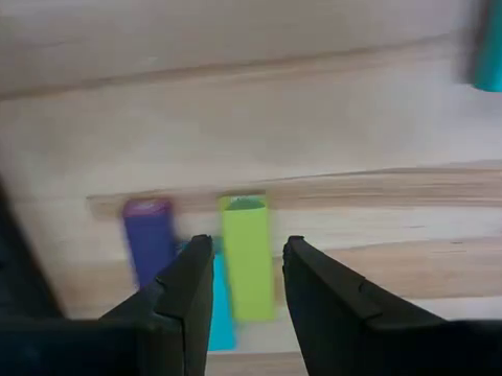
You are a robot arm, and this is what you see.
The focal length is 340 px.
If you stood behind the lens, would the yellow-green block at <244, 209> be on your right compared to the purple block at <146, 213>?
yes
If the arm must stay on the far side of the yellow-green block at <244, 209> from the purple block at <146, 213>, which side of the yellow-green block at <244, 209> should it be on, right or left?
right
